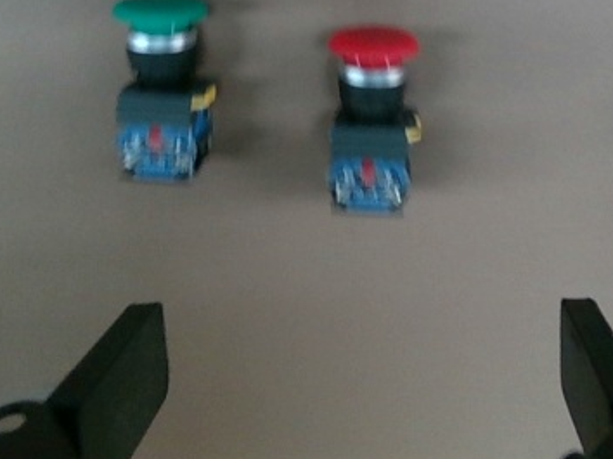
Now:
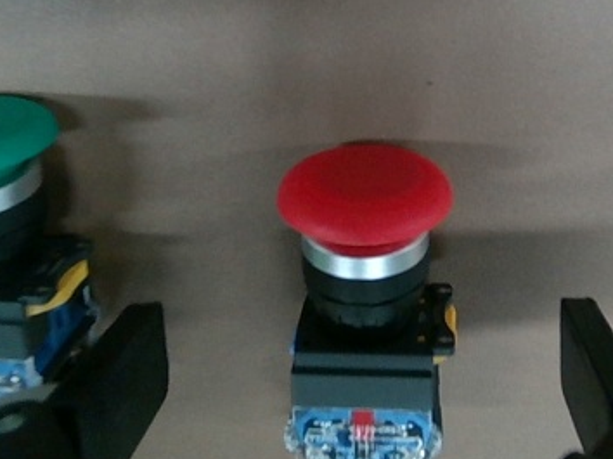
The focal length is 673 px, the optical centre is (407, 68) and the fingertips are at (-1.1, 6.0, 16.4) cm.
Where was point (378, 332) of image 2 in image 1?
[377, 117]
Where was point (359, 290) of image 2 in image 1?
[368, 94]
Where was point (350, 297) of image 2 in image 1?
[364, 98]
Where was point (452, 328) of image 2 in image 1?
[417, 124]
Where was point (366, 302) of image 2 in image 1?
[372, 101]
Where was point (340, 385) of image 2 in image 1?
[355, 139]
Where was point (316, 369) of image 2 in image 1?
[343, 131]
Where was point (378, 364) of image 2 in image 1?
[376, 131]
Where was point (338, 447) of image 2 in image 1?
[354, 190]
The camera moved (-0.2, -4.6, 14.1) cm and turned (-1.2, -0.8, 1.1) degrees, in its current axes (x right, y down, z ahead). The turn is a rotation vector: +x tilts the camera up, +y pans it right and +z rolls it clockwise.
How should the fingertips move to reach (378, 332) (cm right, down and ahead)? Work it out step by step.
Match in image 1: (377, 117)
Lens distortion: small
Corrected for the turn = (377, 117) rotated by (1.2, 0.8, -1.1) degrees = (387, 103)
Parallax in y = 103 − 332 = -229 px
Pixels from centre = 103 − 68 = 35 px
Depth = (focal length × move down − pixels from centre × move ahead) / parallax = (673 × (-4.6) − 35 × 14.1) / (-229) = (-3095.8 − 493.5) / (-229) = -3589.3 / (-229) = 15.7 cm
Right of the camera = (x − centre x) × depth / focal length = (378 − 407) × 15.7 / 673 = -0.7 cm
Down from the camera = (y − centre y) × depth / focal length = (332 − 68) × 15.7 / 673 = 6.2 cm
From the fingertips = (right, down, depth) − fingertips = (-0.7, 6.2, 15.7) − (-1.1, 6.0, 16.4) = (0.4, 0.2, -0.7) cm
Between the fingers? yes
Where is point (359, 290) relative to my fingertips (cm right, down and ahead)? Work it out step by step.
Match in image 1: (368, 94)
Lens distortion: small
Corrected for the turn = (368, 94) rotated by (1.2, 0.8, -1.1) degrees = (378, 81)
Parallax in y = 81 − 290 = -209 px
Pixels from centre = 81 − 68 = 13 px
Depth = (focal length × move down − pixels from centre × move ahead) / parallax = (673 × (-4.6) − 13 × 14.1) / (-209) = (-3095.8 − 183.3) / (-209) = -3279.1 / (-209) = 15.7 cm
Right of the camera = (x − centre x) × depth / focal length = (359 − 407) × 15.7 / 673 = -1.1 cm
Down from the camera = (y − centre y) × depth / focal length = (290 − 68) × 15.7 / 673 = 5.2 cm
From the fingertips = (right, down, depth) − fingertips = (-1.1, 5.2, 15.7) − (-1.1, 6.0, 16.4) = (0.0, -0.8, -0.7) cm
Between the fingers? yes
